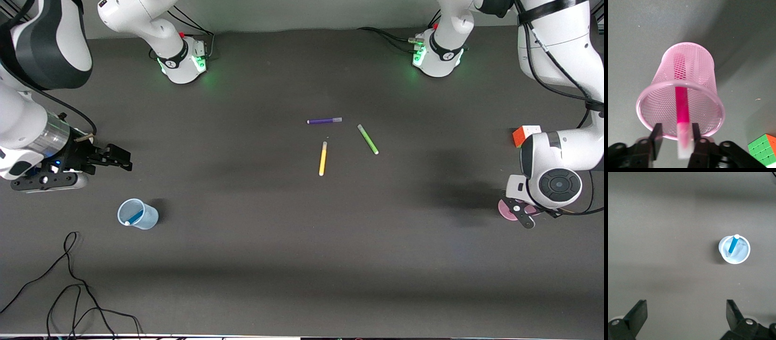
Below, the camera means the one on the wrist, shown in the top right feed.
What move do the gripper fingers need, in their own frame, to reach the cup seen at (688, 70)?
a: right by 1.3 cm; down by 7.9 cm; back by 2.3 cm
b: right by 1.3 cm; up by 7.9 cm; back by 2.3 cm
b: right by 1.3 cm; up by 7.9 cm; back by 2.3 cm
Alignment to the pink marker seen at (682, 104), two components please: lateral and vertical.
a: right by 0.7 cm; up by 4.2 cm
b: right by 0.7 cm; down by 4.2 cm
a: right by 0.7 cm; up by 4.2 cm
